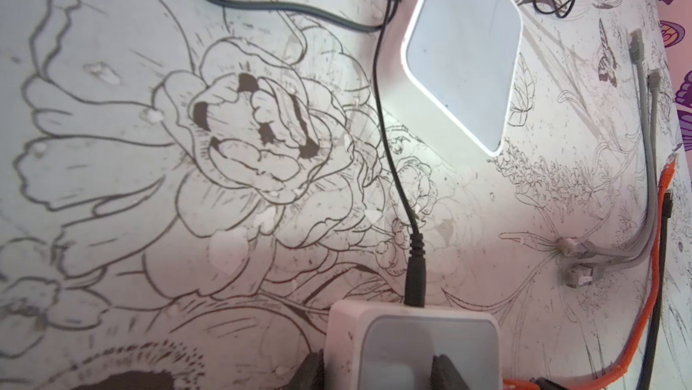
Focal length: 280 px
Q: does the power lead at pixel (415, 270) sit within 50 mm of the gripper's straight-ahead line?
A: Yes
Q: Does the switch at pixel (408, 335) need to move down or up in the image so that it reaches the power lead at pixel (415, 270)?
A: Up
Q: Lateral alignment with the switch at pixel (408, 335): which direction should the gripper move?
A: Right
